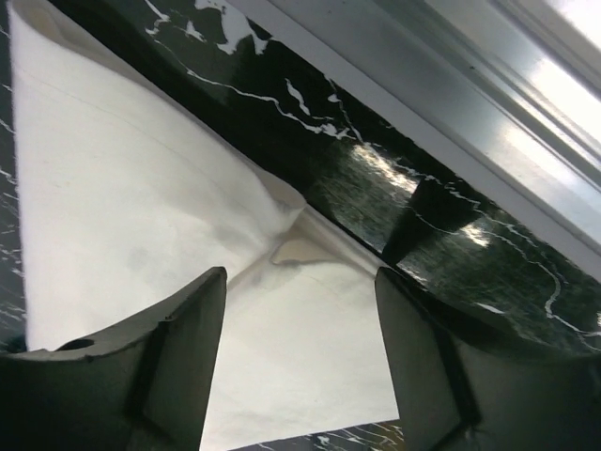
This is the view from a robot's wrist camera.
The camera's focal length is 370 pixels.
Is the white cloth seen at column 138, row 201 to your left, gripper-wise?
(a) No
(b) Yes
b
Along the gripper's pointing direction, how far is the fingertip plane from the white cloth seen at column 138, row 201?
(a) 3.6 centimeters
(b) 6.2 centimeters
a
